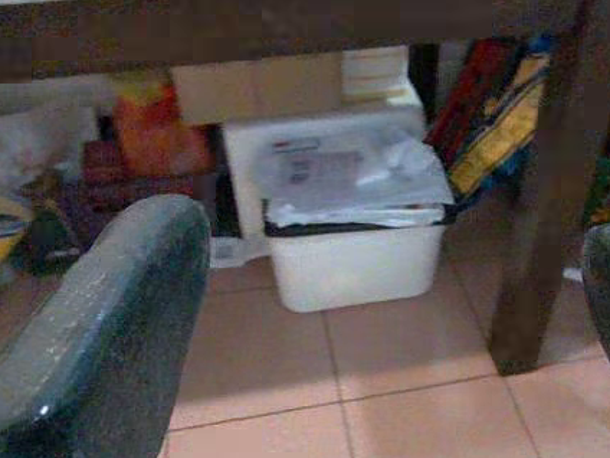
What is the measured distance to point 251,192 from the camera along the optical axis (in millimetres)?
1145

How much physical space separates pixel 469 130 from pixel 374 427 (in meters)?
0.541

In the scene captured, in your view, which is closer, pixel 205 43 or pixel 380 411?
pixel 205 43

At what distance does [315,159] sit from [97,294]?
973 mm

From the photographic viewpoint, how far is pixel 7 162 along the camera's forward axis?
3.553 feet

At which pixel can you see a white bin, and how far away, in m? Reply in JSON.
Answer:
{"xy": [346, 236], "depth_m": 0.965}

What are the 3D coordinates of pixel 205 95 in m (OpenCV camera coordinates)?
(-0.174, -0.235, 1.031)

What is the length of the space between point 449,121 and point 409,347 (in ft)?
1.470

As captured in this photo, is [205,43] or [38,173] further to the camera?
[38,173]

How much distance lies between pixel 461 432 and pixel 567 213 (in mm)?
390

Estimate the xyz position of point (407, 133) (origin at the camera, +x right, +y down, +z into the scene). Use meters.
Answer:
(0.192, -0.180, 1.073)

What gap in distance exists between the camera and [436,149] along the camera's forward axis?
3.855 ft

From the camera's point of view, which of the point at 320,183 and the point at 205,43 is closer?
the point at 205,43

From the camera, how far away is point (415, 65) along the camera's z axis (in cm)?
124.3

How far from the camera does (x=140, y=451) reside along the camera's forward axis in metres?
0.077

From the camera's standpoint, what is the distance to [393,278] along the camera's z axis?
106.1 centimetres

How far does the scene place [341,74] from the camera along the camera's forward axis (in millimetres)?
1061

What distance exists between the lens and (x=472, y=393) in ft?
3.131
